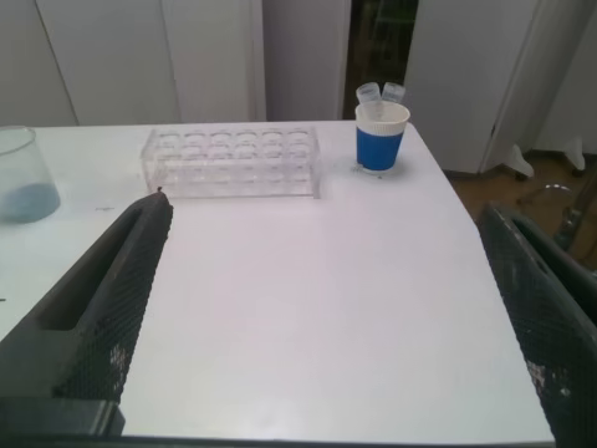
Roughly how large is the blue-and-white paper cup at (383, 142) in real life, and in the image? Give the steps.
Physical span ≈ 9.9 cm
Edges: (383, 101), (383, 169)
Apparent span = 169 - 101 = 68 px
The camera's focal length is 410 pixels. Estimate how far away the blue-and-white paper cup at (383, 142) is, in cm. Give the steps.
Distance from the camera = focal length · physical span / apparent span = 410 · 9.9 / 68 = 59.7 cm
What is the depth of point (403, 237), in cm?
50.9
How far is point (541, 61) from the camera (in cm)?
153.2
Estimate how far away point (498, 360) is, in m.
0.376
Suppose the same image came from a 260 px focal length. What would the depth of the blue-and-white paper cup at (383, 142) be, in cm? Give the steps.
Distance from the camera = focal length · physical span / apparent span = 260 · 9.9 / 68 = 37.9 cm
